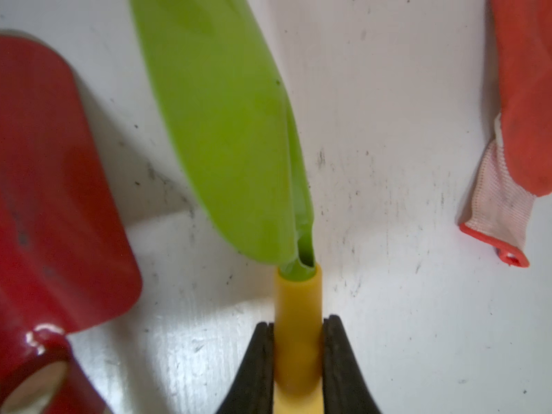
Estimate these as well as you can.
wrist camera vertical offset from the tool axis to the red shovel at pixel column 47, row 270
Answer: 1.6 in up
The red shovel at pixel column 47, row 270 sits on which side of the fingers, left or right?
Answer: left
